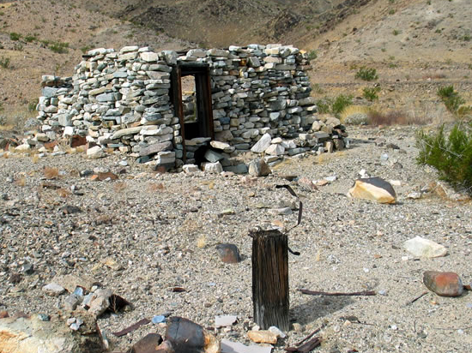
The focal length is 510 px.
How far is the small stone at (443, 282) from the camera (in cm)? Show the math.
Edge pixels: (422, 282), (463, 285)
Real size ≈ 35.4 cm
Size in pixels = √((463 - 422)² + (285 - 282)²) = 41 px
Depth = focal length · real size / size in pixels = 510 · 35.4 / 41 = 440.3 cm
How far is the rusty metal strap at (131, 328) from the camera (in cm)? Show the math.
Edge pixels: (114, 336), (150, 319)
Real size ≈ 30.4 cm
Size in pixels = √((150 - 114)² + (336 - 319)²) = 40 px
Depth = focal length · real size / size in pixels = 510 · 30.4 / 40 = 387.6 cm
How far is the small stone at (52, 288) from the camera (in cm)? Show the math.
Edge pixels: (44, 285), (63, 294)
Real size ≈ 18.8 cm
Size in pixels = √((63 - 44)² + (294 - 285)²) = 21 px
Depth = focal length · real size / size in pixels = 510 · 18.8 / 21 = 456.6 cm
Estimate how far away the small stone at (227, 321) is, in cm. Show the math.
Edge pixels: (214, 322), (237, 320)
Real size ≈ 18.5 cm
Size in pixels = √((237 - 214)² + (322 - 320)²) = 23 px
Depth = focal length · real size / size in pixels = 510 · 18.5 / 23 = 410.2 cm
